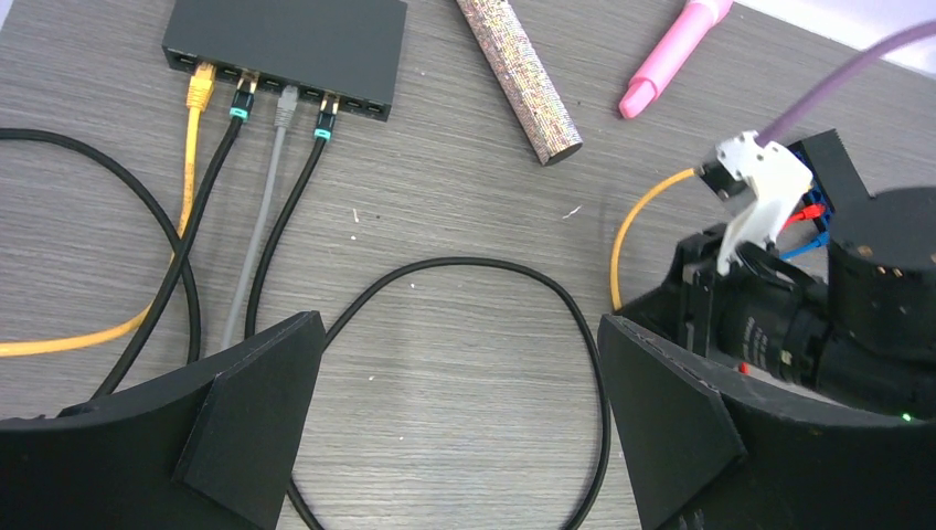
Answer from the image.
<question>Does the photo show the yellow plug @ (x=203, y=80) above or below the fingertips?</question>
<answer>Above.</answer>
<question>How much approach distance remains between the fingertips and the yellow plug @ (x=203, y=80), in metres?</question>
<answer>Roughly 0.231 metres.</answer>
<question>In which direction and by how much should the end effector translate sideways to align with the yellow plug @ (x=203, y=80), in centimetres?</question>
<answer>Left by 18.1 centimetres.</answer>
